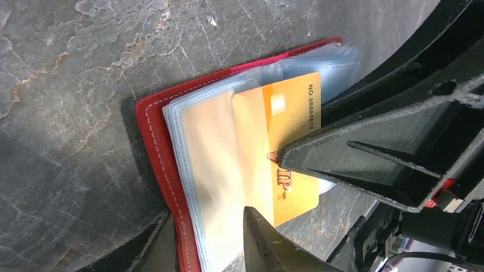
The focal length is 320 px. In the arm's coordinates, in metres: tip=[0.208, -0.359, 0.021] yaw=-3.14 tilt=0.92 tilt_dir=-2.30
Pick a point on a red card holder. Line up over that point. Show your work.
Red card holder: pixel (151, 123)
Going straight down, the gripper lands at: (199, 211)
Error right in the image: about -0.024 m
Error up in the image: about 0.044 m
Image right, in the arm's axes = (cos(yaw), sin(yaw)) = (cos(-3.14), sin(-3.14)) = (-1.000, -0.002)
Image up, in the arm's axes = (-sin(yaw), cos(yaw)) = (0.002, -1.000)
Move = error right * image right + error up * image up = -0.024 * (-1.000, -0.002) + 0.044 * (0.002, -1.000) = (0.024, -0.044) m
New position = tip + move = (0.208, -0.359) + (0.024, -0.044) = (0.232, -0.403) m
Length of the move = sqrt(0.024^2 + (-0.044)^2) = 0.050 m
Lined up already (within 0.02 m)? 0.050 >= 0.02, so no
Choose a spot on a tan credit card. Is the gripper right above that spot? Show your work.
Tan credit card: pixel (275, 108)
Going straight down, the gripper lands at: (199, 211)
Error right in the image: about 0.044 m
Error up in the image: about 0.048 m
Image right, in the arm's axes = (cos(yaw), sin(yaw)) = (cos(-3.14), sin(-3.14)) = (-1.000, -0.002)
Image up, in the arm's axes = (-sin(yaw), cos(yaw)) = (0.002, -1.000)
Move = error right * image right + error up * image up = 0.044 * (-1.000, -0.002) + 0.048 * (0.002, -1.000) = (-0.044, -0.048) m
New position = tip + move = (0.208, -0.359) + (-0.044, -0.048) = (0.164, -0.407) m
Length of the move = sqrt((-0.044)^2 + (-0.048)^2) = 0.065 m
Lined up (within 0.02 m)? 0.065 >= 0.02, so no
